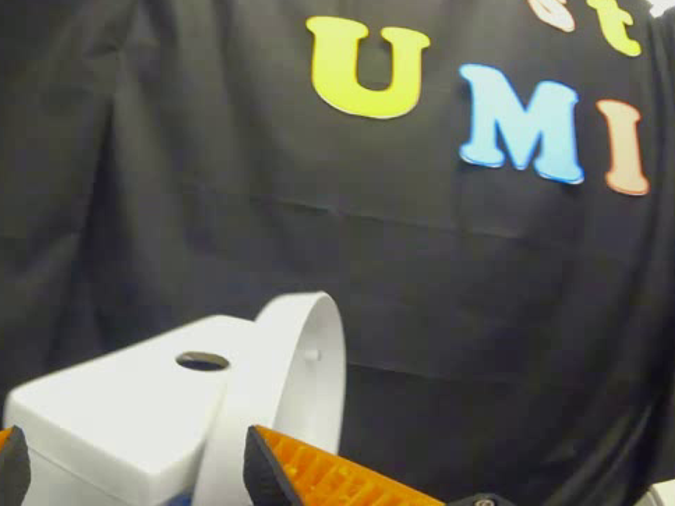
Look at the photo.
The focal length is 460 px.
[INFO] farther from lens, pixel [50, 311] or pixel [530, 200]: pixel [530, 200]
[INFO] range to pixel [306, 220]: 107 cm
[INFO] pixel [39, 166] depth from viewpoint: 82 cm
